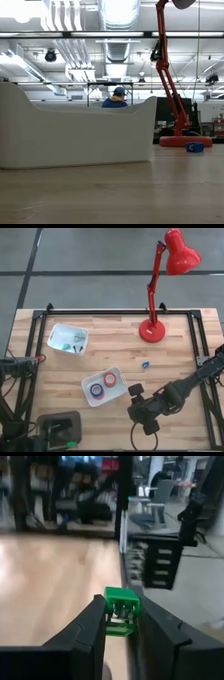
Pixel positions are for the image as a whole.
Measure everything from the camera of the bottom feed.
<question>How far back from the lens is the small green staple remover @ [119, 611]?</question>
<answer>Around 9.9 centimeters</answer>
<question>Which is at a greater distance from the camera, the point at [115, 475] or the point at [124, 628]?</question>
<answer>The point at [115, 475]</answer>
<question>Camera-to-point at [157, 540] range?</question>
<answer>Around 74.4 centimeters</answer>
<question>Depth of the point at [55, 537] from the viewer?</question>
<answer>Around 76.3 centimeters</answer>
